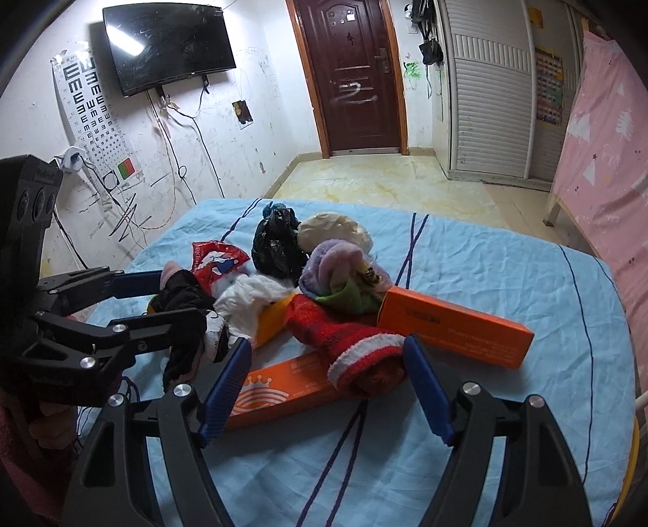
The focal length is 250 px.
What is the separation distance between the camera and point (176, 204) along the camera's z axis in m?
1.02

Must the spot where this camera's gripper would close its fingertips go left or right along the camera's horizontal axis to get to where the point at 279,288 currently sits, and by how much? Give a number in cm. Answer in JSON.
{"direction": "left", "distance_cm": 3.0}

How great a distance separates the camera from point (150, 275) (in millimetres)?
159

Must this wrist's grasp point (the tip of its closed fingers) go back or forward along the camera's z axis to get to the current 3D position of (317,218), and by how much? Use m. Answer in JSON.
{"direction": "forward", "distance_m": 0.042}

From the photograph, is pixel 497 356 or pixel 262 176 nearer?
pixel 497 356

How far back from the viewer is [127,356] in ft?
0.27

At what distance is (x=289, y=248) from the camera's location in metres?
0.18

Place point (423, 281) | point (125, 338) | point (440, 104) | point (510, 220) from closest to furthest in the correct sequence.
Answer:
point (125, 338) → point (423, 281) → point (510, 220) → point (440, 104)

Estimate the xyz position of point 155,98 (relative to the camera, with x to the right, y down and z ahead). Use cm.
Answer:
(-79.7, -83.6, 72.8)

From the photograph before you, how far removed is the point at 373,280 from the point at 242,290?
0.276 ft

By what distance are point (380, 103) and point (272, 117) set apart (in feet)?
3.36

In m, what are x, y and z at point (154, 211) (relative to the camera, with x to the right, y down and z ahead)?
(-0.768, -0.295, 0.900)

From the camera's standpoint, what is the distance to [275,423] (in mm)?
124

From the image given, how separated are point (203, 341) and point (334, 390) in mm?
74

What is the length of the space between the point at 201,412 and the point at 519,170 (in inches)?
94.05

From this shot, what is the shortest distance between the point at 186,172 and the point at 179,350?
1.27 meters

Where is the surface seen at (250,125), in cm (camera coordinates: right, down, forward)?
(-56.4, -115.2, 157.5)

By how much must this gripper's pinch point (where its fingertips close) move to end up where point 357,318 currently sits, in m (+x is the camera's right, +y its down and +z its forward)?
(0.017, -0.013, 0.007)

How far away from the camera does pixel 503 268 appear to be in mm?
169

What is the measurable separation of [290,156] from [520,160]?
2.18m

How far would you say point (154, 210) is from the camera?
903 millimetres

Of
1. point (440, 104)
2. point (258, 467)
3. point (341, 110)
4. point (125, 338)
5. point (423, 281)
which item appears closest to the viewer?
point (125, 338)

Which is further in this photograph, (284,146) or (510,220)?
(284,146)

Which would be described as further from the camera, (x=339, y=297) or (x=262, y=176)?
(x=262, y=176)

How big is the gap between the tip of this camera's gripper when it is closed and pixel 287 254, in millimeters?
77

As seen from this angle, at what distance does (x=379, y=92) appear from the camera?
183.7 cm

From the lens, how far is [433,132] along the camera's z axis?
1.94 m
